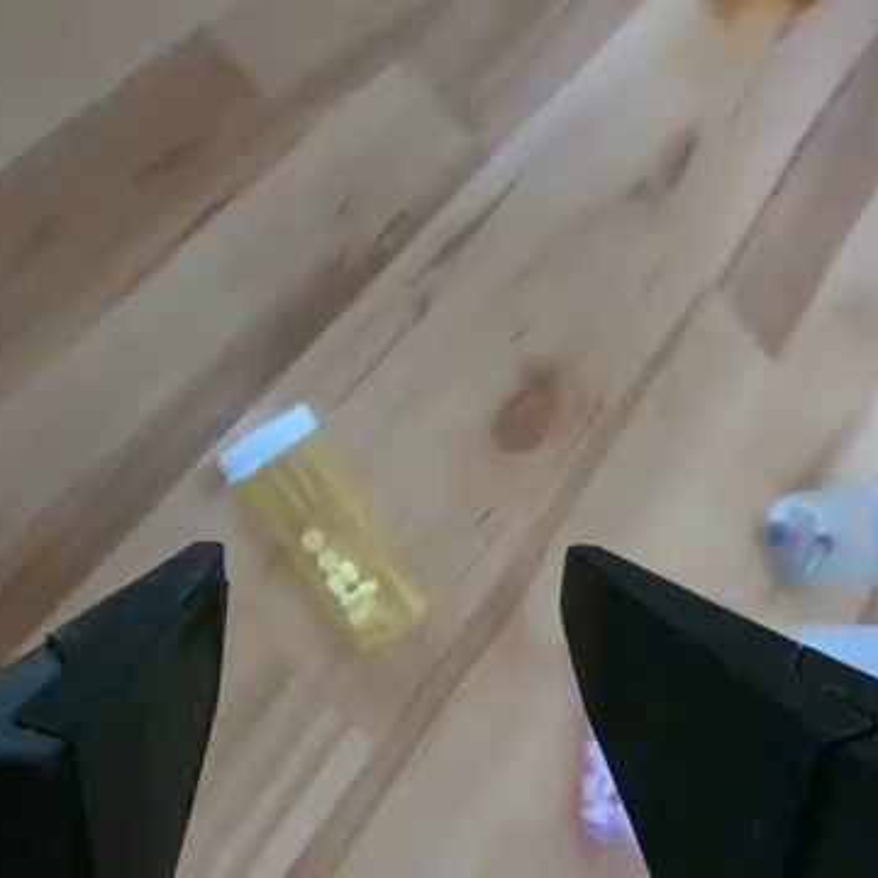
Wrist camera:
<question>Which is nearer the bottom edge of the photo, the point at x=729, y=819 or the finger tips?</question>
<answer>The point at x=729, y=819</answer>
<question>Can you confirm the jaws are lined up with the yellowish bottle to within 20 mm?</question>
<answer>No</answer>
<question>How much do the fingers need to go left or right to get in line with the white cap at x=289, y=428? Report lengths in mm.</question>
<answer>24 left</answer>
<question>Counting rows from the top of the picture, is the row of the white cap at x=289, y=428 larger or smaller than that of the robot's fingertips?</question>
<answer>Smaller</answer>
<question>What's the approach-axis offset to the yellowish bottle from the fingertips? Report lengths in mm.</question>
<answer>106</answer>
